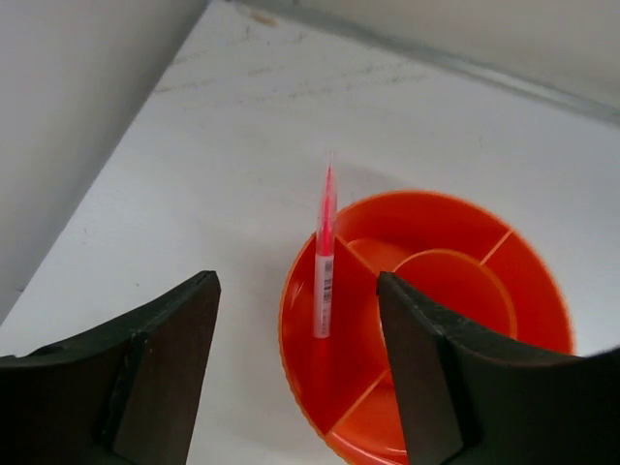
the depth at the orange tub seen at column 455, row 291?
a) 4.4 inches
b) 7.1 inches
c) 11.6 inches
b)
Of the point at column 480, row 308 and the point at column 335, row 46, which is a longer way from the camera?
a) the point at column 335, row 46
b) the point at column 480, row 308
a)
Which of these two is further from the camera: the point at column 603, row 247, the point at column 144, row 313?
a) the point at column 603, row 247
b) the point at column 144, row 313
a)
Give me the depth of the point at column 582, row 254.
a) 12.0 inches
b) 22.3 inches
a)
